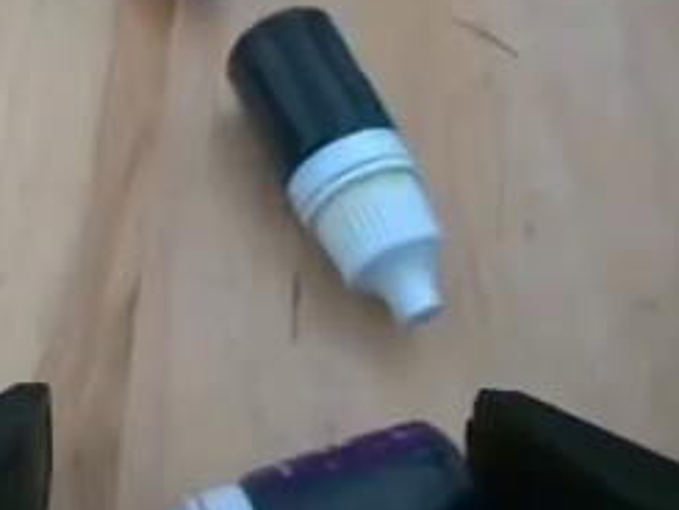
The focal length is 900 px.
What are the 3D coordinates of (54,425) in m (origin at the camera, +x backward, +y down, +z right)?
(-0.111, 0.022, -0.037)

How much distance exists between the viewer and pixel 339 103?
0.424ft

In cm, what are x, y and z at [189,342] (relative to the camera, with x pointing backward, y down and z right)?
(-12.2, 1.2, -2.1)

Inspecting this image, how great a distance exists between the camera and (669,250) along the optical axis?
149mm

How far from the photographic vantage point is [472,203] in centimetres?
14.6

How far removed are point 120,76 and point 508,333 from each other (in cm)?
7.3

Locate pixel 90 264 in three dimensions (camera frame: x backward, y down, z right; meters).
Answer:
(-0.125, 0.001, -0.036)

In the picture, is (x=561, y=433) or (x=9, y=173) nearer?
(x=561, y=433)

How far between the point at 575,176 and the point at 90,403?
0.282ft

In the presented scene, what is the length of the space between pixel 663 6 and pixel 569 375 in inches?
3.29

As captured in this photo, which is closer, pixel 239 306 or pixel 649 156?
pixel 239 306

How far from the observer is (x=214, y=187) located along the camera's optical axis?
137 millimetres

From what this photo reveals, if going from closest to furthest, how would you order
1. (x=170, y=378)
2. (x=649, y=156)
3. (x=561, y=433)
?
(x=561, y=433), (x=170, y=378), (x=649, y=156)

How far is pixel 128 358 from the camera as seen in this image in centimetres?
11.8

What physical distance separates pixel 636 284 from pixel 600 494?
0.221 feet

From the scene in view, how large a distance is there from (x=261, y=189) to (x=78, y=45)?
0.135ft

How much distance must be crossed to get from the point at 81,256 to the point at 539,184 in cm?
7.3

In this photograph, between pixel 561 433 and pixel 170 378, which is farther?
pixel 170 378

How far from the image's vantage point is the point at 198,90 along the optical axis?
0.146 metres

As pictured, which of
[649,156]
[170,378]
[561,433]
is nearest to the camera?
[561,433]

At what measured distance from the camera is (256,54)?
0.439 feet

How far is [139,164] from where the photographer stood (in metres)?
0.136

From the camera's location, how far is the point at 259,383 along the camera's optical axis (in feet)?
0.398
